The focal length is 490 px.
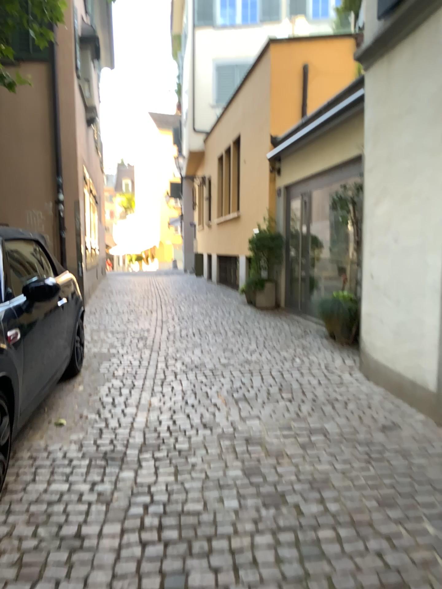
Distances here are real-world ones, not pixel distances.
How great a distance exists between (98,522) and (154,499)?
12.2 inches

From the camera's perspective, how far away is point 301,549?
2.04 metres

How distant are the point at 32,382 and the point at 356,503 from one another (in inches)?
83.4

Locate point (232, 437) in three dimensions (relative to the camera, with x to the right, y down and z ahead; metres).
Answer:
(0.08, 0.99, 3.24)

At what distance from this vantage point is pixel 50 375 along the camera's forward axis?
379 cm

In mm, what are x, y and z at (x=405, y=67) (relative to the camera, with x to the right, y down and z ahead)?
(1395, -1669, 3676)

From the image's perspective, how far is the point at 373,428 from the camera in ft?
11.0

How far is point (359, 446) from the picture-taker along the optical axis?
304 centimetres

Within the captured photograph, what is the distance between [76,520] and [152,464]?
2.13ft

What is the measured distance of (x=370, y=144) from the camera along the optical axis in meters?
4.35

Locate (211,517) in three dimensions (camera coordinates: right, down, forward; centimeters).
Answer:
(-4, 108, 230)

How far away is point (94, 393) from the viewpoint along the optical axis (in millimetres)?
4191

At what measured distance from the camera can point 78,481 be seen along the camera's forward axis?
105 inches

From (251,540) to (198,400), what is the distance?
76.3 inches

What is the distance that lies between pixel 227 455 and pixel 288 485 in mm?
501

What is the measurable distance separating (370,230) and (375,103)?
1085 millimetres

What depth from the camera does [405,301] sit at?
3758 mm

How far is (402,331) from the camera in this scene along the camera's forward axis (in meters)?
3.81
